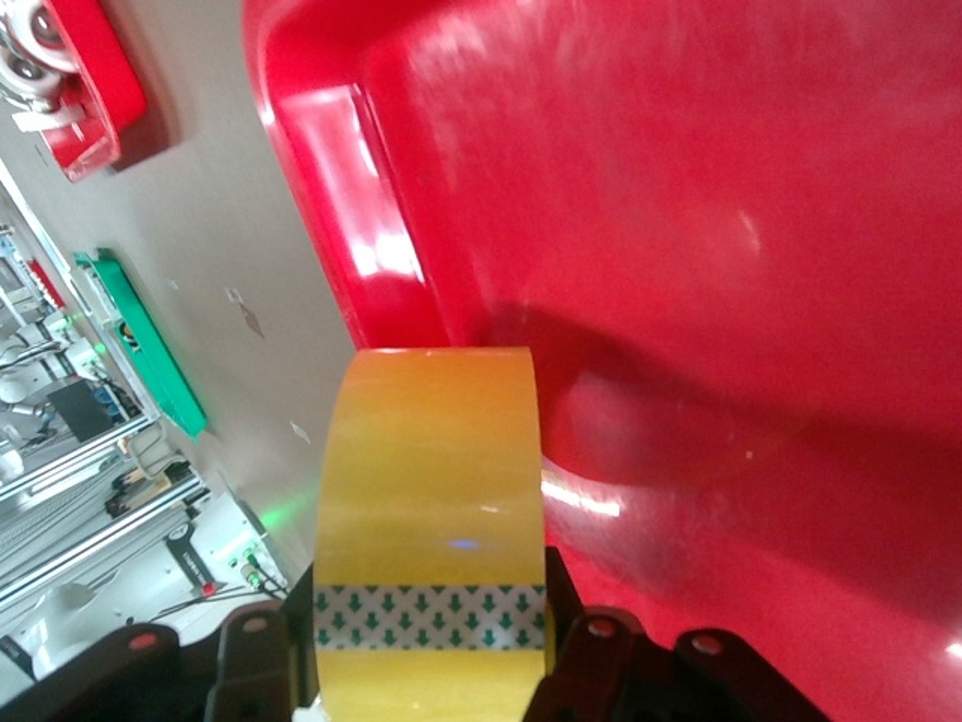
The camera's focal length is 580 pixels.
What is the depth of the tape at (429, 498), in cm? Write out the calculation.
Physical size ≈ 4.9 cm
Opposite edges: (317, 534), (543, 534)
Apparent size = 543 − 317 = 226 px
Distance from the camera = focal length × physical size ÷ apparent size = 580 × 4.9 ÷ 226 = 12.6 cm
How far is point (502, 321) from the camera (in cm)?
20.1
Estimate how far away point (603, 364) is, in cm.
17.5
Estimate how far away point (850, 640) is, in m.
0.156
